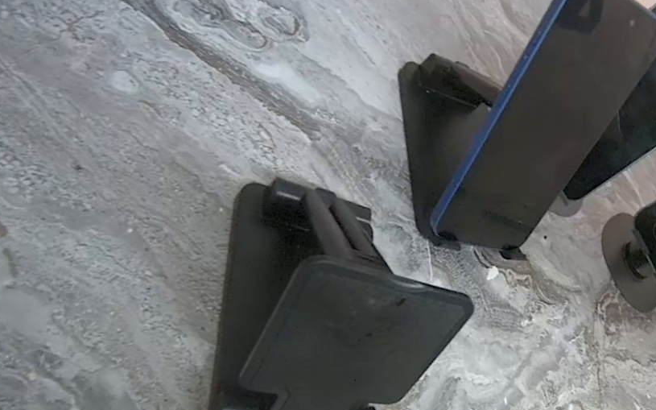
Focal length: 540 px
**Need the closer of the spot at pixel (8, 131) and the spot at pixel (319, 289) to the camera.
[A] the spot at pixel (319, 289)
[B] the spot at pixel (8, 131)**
[A] the spot at pixel (319, 289)

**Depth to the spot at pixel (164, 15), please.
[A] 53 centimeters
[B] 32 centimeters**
[B] 32 centimeters

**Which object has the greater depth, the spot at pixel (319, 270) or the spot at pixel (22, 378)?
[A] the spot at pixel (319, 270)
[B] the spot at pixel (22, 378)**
[B] the spot at pixel (22, 378)

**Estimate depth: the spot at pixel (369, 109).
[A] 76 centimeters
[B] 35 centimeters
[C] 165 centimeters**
[B] 35 centimeters

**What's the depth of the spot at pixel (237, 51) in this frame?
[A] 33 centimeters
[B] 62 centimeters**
[A] 33 centimeters

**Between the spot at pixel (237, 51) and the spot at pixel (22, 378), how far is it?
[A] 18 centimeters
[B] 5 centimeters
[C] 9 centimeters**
[A] 18 centimeters

